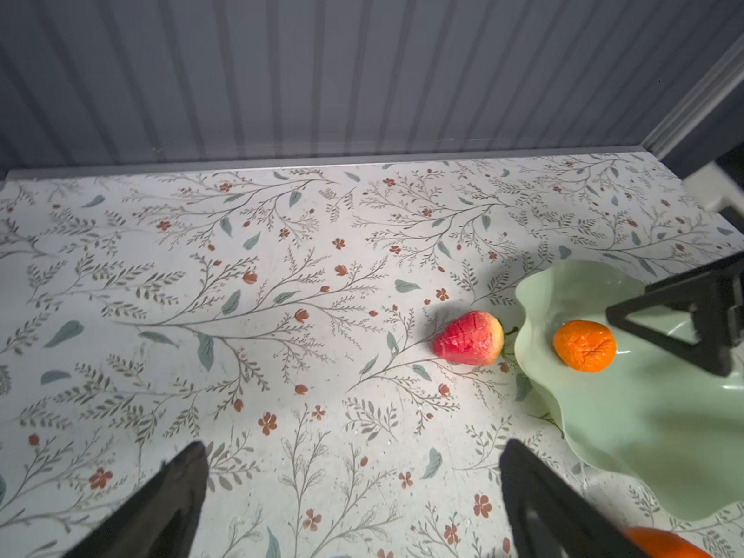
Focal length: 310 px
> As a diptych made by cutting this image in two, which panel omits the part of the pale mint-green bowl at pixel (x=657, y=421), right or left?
Left.
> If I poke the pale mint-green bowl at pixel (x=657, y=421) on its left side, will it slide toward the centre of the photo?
No.
